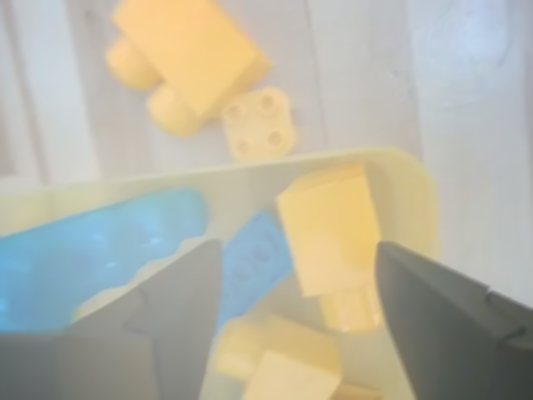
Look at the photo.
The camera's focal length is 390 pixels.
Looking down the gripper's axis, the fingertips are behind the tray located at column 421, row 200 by 7.8 cm.
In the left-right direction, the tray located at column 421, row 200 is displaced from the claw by 6.5 cm to the right.
